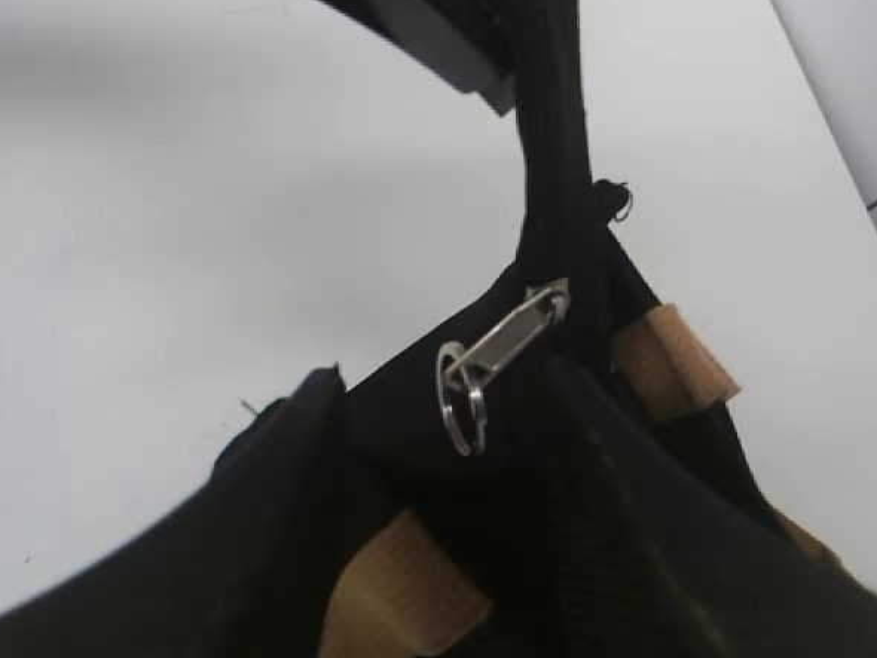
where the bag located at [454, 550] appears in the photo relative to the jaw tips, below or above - below
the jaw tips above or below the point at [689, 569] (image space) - above
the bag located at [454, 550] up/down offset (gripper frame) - down by 0.039 metres
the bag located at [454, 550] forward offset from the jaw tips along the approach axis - 0.012 metres
